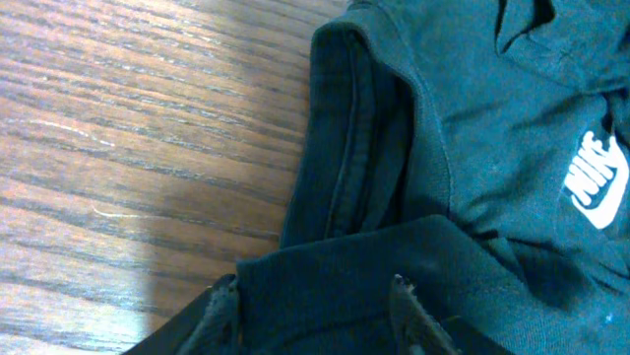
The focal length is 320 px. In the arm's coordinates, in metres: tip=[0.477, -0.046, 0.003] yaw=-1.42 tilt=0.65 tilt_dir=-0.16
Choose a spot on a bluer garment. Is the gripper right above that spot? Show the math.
Bluer garment: pixel (460, 195)
Where the gripper would land: (314, 291)
Offset right in the picture ≈ 0.050 m
Offset up in the picture ≈ 0.030 m
Picture right, in the arm's axes = (cos(yaw), sin(yaw)) = (cos(-1.42), sin(-1.42)) = (0.150, -0.989)
Picture up, in the arm's axes = (-sin(yaw), cos(yaw)) = (0.989, 0.150)
Move = offset right × picture right + offset up × picture up = 0.050 × (0.150, -0.989) + 0.030 × (0.989, 0.150) = (0.037, -0.045) m
Target = tip + move = (0.477, -0.046) + (0.037, -0.045) = (0.514, -0.091) m
Length of the move = √(0.037² + (-0.045)²) = 0.058 m
Lined up (within 0.02 m)? 0.058 ≥ 0.02, so no
